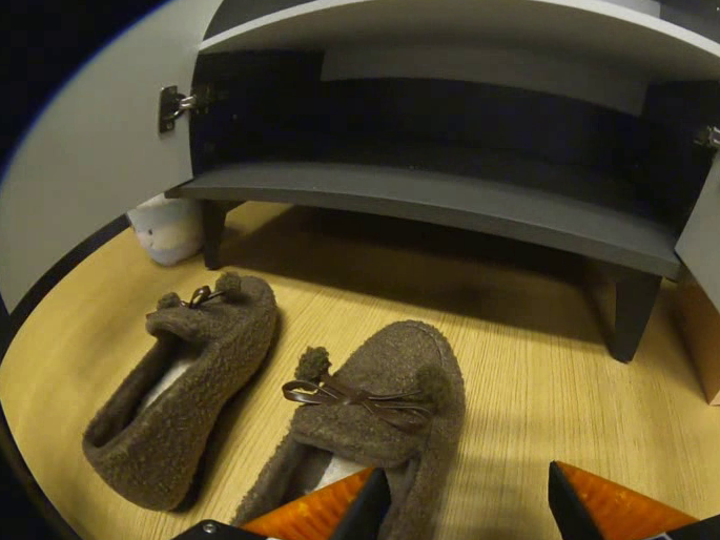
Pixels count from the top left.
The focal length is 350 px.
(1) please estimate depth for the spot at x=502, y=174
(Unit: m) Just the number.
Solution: 0.280
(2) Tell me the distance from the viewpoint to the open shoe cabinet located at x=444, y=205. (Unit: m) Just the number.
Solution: 0.209
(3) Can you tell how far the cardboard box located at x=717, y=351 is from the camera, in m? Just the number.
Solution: 0.161
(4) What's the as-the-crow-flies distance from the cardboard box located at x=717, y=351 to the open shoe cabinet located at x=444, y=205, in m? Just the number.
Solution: 0.291
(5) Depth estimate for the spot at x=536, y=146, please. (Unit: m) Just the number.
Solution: 0.383
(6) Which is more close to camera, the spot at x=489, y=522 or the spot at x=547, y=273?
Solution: spot at x=489, y=522
